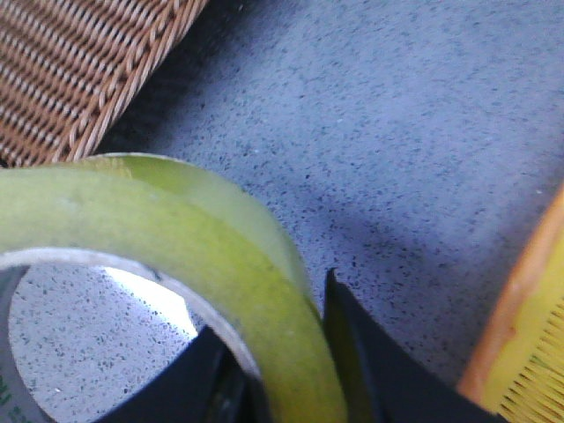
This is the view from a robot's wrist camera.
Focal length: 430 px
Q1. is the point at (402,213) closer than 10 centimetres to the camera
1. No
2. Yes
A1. 1

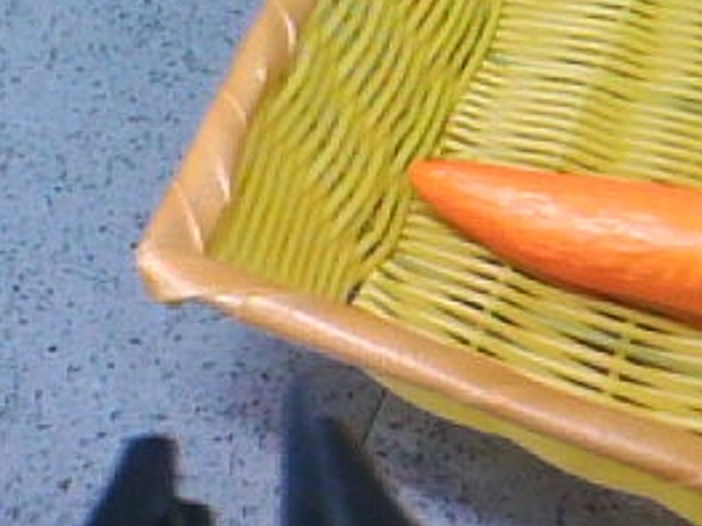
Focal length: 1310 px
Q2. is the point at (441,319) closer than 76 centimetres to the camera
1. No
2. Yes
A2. 2

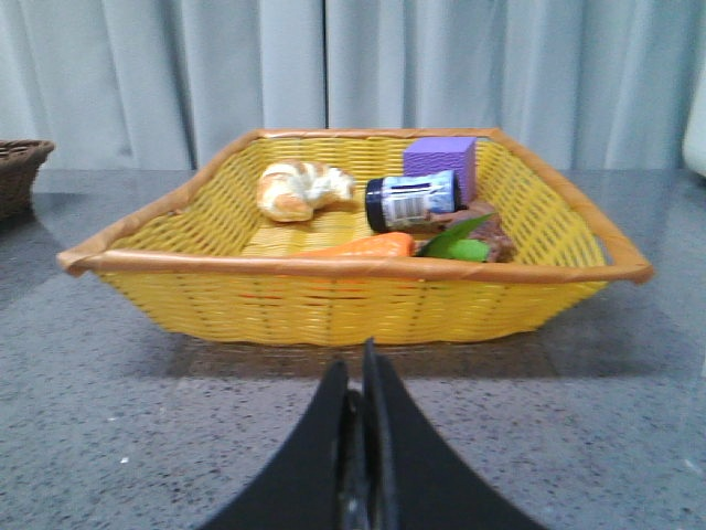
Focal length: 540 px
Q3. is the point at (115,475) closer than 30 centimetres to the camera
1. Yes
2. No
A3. 1

